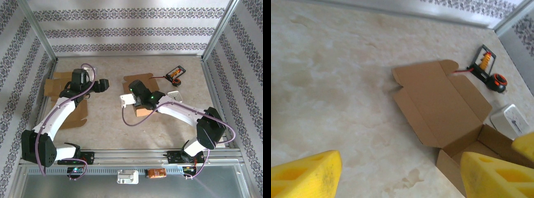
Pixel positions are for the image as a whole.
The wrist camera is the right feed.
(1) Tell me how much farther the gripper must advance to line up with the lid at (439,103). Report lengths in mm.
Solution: 264 mm in the pointing direction.
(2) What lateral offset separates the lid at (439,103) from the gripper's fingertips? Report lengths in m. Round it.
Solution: For the lid at (439,103): 0.09 m to the right.
